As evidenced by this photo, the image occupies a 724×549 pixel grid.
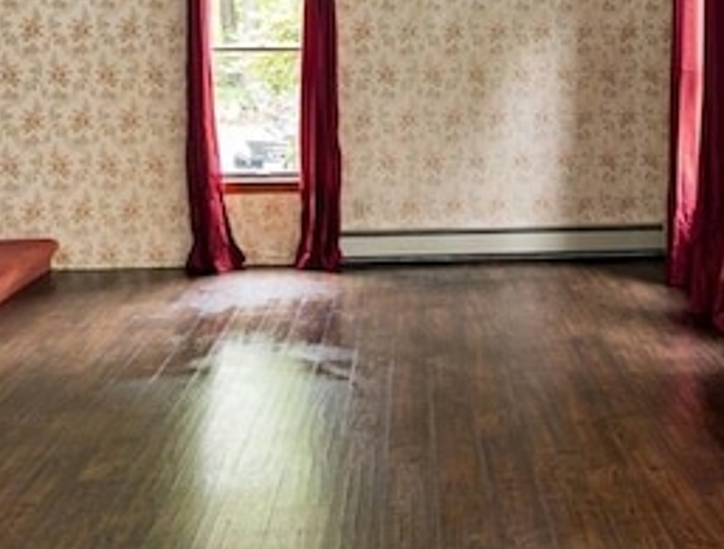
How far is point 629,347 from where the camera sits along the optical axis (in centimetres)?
620

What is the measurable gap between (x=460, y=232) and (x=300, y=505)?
186 inches

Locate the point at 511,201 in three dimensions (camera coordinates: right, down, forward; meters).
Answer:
(1.00, -0.49, 8.76)

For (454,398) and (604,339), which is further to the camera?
(604,339)

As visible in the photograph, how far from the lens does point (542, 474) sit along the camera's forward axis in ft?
14.5

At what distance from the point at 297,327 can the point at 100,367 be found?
3.77ft

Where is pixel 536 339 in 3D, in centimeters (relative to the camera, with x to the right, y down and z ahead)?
(85, 31, 643)

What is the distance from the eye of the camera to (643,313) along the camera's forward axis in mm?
6992

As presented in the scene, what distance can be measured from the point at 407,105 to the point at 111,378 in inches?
136

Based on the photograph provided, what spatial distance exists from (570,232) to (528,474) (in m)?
4.55

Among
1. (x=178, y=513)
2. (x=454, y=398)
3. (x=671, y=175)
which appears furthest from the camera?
(x=671, y=175)

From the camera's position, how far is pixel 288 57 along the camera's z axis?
8654 mm

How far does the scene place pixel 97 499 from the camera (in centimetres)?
432

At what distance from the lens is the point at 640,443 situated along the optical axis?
4.71 metres

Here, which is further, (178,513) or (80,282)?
(80,282)

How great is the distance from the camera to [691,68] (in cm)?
745

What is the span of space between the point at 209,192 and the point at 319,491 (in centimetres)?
437

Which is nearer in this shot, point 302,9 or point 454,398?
point 454,398

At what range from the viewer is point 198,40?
8.28 m

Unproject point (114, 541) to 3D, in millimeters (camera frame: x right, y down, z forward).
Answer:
(-703, 761, 3958)

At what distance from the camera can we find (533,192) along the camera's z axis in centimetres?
876

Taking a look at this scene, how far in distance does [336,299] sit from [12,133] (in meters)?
2.47

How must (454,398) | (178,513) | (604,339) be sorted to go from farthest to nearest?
(604,339) > (454,398) > (178,513)
